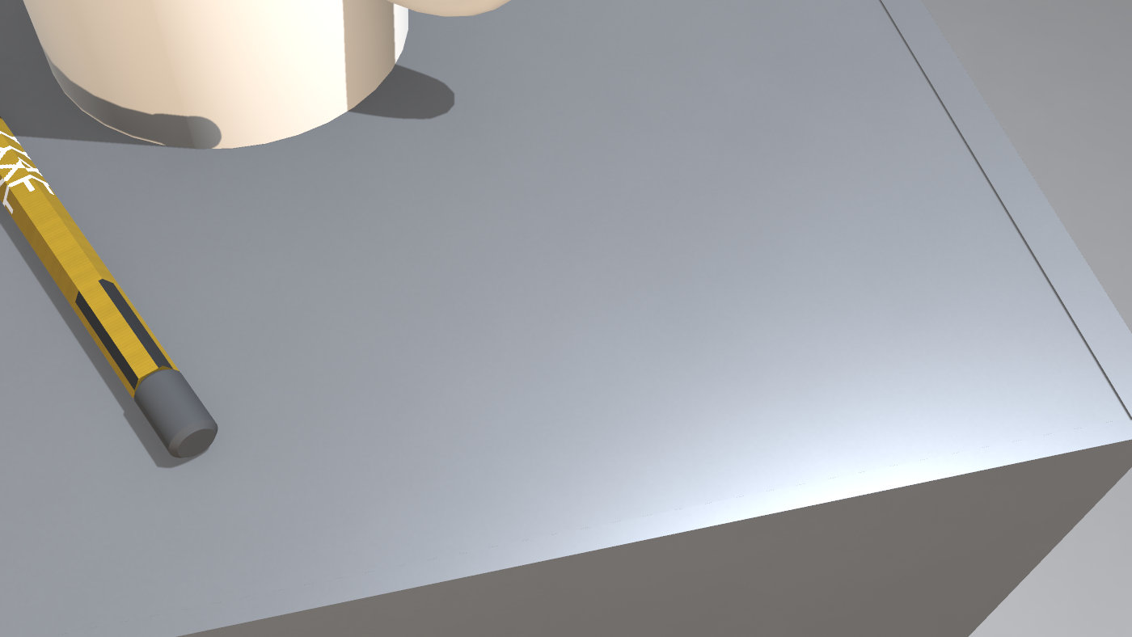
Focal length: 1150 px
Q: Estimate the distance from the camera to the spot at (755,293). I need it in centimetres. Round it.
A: Maybe 21 centimetres.
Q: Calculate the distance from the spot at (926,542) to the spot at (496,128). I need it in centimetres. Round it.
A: Estimated: 12 centimetres.
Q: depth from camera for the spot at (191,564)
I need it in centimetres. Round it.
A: Around 18 centimetres.
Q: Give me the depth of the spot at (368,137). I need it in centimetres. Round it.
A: 23 centimetres or so.
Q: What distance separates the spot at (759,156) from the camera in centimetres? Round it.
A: 23 centimetres from the camera.
